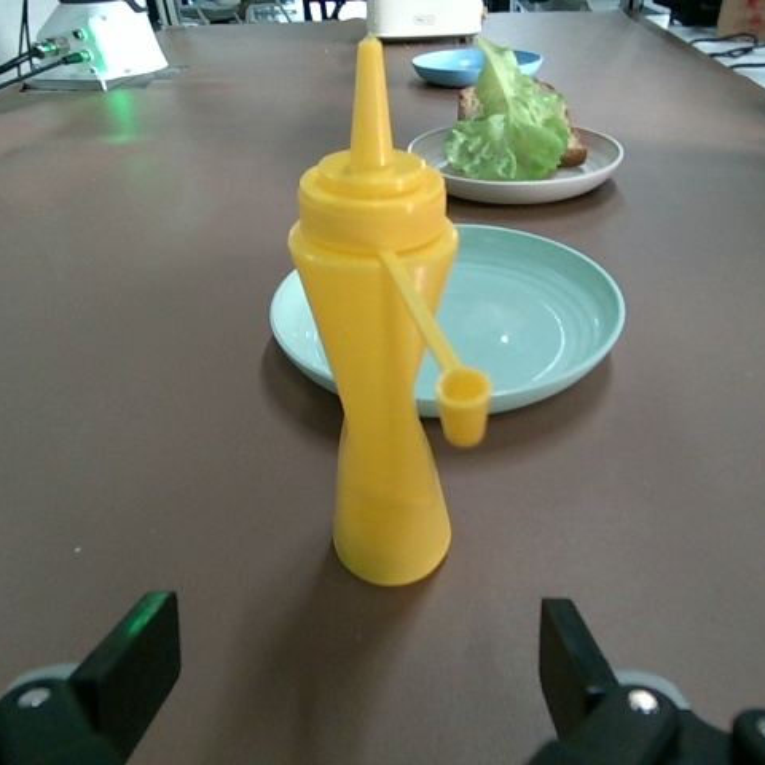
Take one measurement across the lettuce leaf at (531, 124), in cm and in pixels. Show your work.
Actual size: about 8.9 cm
Edges: (481, 109), (569, 137)
Apparent size = sqrt((569 - 481)^2 + (137 - 109)^2) = 92 px
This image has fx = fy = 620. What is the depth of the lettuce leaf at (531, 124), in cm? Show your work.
Distance = focal length * actual size / apparent size = 620 * 8.9 / 92 = 60.0 cm
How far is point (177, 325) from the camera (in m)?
0.39
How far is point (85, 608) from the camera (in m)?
0.23
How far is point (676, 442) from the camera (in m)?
0.29
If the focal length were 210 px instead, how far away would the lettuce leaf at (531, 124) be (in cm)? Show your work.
Distance = focal length * actual size / apparent size = 210 * 8.9 / 92 = 20.3 cm
